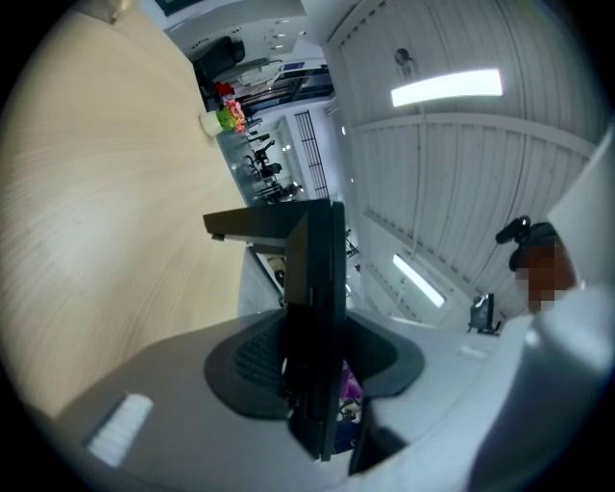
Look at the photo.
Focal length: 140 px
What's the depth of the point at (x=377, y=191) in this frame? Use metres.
~2.7 m
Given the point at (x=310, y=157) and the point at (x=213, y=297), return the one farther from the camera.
The point at (x=310, y=157)
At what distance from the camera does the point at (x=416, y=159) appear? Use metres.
~1.5 m
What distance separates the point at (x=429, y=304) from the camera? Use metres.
~2.1 m
